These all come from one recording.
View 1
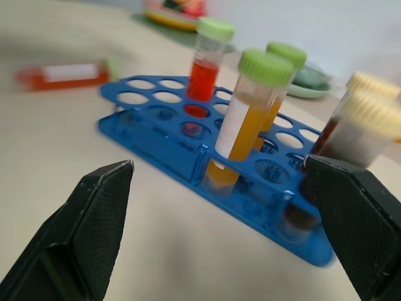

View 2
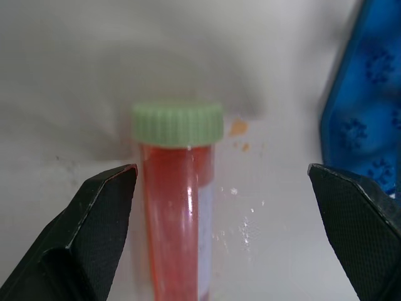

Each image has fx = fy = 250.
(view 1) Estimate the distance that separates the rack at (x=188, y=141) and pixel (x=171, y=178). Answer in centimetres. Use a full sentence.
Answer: From the rack at (x=188, y=141) to pixel (x=171, y=178) it is 4.4 cm.
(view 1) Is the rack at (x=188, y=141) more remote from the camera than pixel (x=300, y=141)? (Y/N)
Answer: N.
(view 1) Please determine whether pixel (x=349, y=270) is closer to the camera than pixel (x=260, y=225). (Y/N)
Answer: Y.
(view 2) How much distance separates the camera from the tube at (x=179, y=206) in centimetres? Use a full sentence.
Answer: The z-distance from the camera to the tube at (x=179, y=206) is 9.5 cm.
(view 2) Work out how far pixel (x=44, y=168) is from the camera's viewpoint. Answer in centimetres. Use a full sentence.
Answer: From the lens, pixel (x=44, y=168) is about 9.7 cm away.
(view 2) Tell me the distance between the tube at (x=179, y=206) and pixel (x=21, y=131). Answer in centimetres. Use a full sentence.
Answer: The distance of the tube at (x=179, y=206) from pixel (x=21, y=131) is about 6.6 cm.
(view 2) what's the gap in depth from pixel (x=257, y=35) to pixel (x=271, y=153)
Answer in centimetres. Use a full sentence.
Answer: From the viewpoint, pixel (x=271, y=153) is farther than pixel (x=257, y=35) by approximately 2.2 cm.
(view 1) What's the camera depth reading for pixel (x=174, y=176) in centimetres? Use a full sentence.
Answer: The camera is separated from pixel (x=174, y=176) by 22.1 cm.
